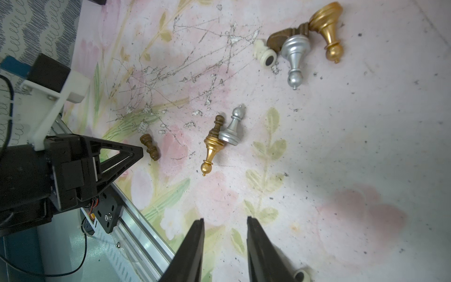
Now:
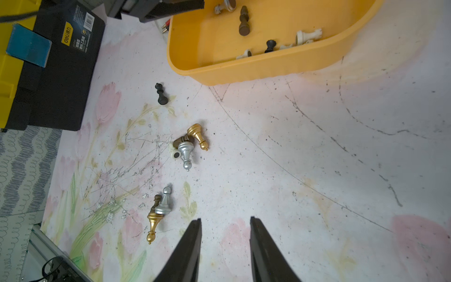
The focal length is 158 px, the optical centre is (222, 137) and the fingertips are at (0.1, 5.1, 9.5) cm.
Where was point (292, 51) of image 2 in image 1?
out of view
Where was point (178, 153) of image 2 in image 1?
[272, 58]
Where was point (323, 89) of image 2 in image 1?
out of view
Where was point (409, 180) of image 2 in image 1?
out of view
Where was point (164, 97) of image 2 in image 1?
out of view
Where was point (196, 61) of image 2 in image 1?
out of view
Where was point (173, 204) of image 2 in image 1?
[243, 134]
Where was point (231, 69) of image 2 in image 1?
out of view
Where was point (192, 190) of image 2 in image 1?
[283, 123]
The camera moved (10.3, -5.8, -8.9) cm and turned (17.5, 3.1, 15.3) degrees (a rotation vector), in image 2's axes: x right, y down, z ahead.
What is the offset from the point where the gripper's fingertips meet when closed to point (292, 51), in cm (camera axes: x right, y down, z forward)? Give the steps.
Match in image 1: out of view, so can't triangulate
Estimated depth ≈ 14.9 cm
Right of the camera ≈ 6.5 cm
Down from the camera ≈ -7.6 cm
From the fingertips = (right, down, depth) − fingertips = (6.5, -7.6, 14.9) − (0.1, 5.1, 9.5) = (6.4, -12.7, 5.4) cm
Between the fingers? no
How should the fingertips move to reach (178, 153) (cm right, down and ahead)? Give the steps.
Match in image 1: (272, 58)
Lens distortion: small
Without the rotation = (272, 58) rotated by (-17.5, -3.1, -15.3) degrees = (244, 104)
Parallax in x = 244 − 178 = 66 px
Pixels from centre = 244 − 222 = 22 px
Depth = (focal length × move right − pixels from centre × move ahead) / parallax = (158 × 10.3 − 22 × (-8.9)) / 66 = (1627.4 − (-195.8)) / 66 = 1823.2 / 66 = 27.6 cm
Right of the camera ≈ -7.9 cm
Down from the camera ≈ 2.6 cm
From the fingertips = (right, down, depth) − fingertips = (-7.9, 2.6, 27.6) − (0.1, 5.1, 9.5) = (-8.0, -2.5, 18.1) cm
Between the fingers? no
